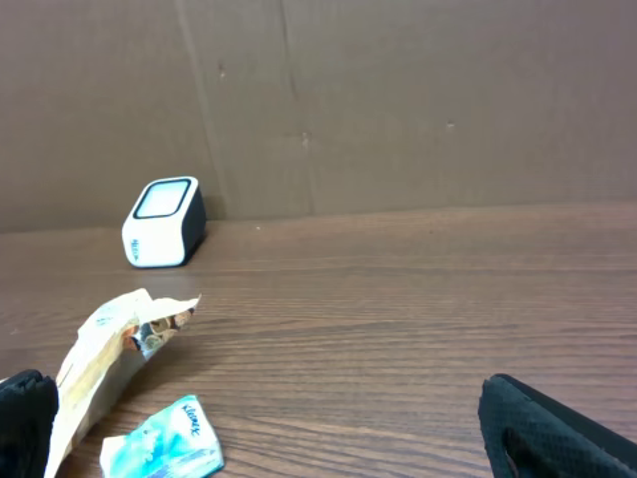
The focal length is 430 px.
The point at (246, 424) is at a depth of 32.0 centimeters.
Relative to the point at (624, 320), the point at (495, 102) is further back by 17.1 centimeters.
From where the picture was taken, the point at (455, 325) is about 39.2 centimeters away.
